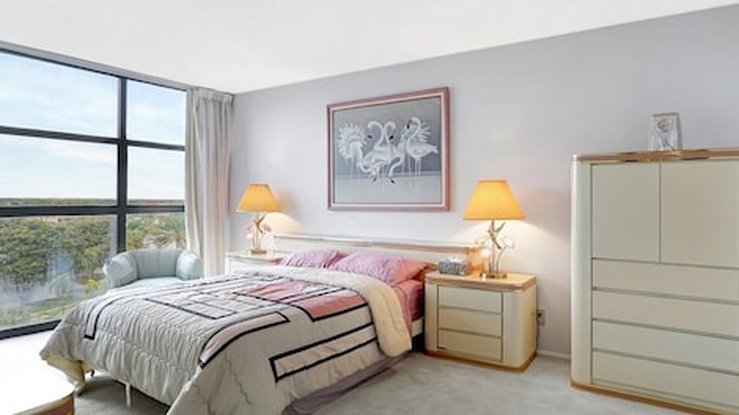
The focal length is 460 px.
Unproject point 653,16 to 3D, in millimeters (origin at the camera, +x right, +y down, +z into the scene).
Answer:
(1992, -1340, 3123)

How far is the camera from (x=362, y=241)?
4.40 metres

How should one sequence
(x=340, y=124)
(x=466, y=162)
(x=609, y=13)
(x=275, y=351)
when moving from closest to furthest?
(x=275, y=351) → (x=609, y=13) → (x=466, y=162) → (x=340, y=124)

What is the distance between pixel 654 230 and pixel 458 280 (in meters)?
1.37

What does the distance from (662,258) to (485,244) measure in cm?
141

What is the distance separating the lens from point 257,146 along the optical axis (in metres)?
5.48

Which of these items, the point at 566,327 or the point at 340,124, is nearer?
the point at 566,327

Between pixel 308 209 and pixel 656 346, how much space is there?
3454 millimetres

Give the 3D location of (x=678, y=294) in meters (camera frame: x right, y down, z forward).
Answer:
(1.83, 0.52, 2.65)

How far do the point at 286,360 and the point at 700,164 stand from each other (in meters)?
2.59

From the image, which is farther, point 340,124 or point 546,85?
point 340,124

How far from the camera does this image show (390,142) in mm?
4375

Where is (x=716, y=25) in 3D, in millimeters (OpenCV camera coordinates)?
(2321, -1215, 2963)

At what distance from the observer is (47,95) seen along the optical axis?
14.3ft

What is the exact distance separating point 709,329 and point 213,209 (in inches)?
190

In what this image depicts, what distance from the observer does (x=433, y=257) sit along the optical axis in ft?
12.9

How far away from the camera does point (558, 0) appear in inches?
115

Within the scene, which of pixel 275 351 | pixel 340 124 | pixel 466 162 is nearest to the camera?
pixel 275 351

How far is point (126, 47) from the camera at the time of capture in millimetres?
3908

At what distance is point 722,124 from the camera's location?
2.96 meters

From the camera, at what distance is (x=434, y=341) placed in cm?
362

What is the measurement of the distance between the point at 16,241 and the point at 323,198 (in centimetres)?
276
